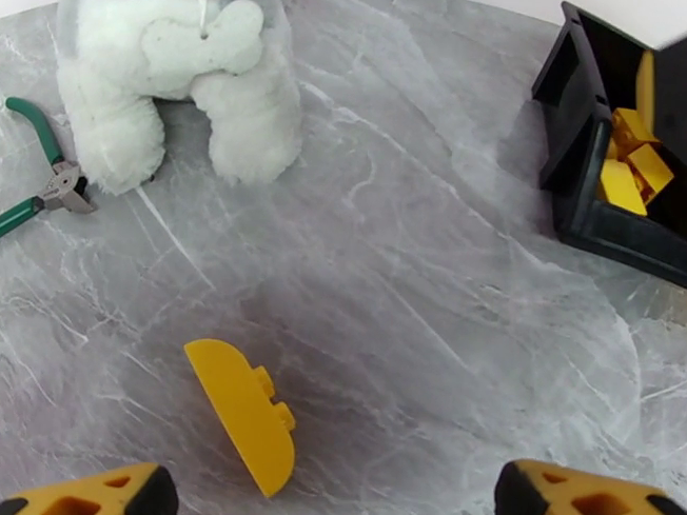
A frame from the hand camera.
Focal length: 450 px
left or right to line up w/ the yellow lego at (258, 423)? Tell me briefly. -> The yellow lego at (258, 423)? left.
left or right to line up w/ the fluffy white plush dog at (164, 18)? Tell me briefly. -> The fluffy white plush dog? left.
In the wrist image, what vertical offset does the fluffy white plush dog have from the end effector's pointing axis? Tell me briefly. -> The fluffy white plush dog is 0.107m up.
